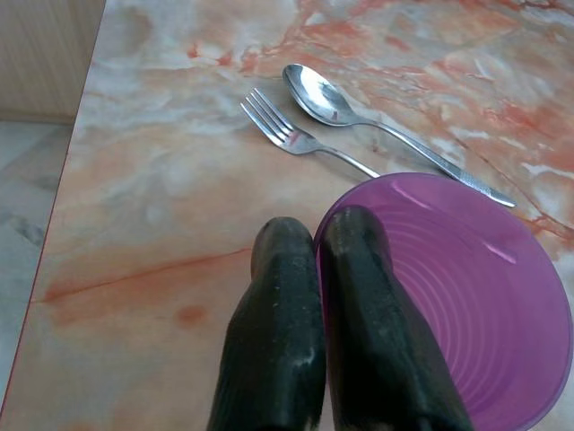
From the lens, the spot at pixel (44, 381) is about 0.141 m away.
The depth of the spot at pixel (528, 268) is 0.123 m.
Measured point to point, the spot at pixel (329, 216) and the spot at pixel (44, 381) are 0.130 m apart.
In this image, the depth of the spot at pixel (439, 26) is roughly 0.380 m.
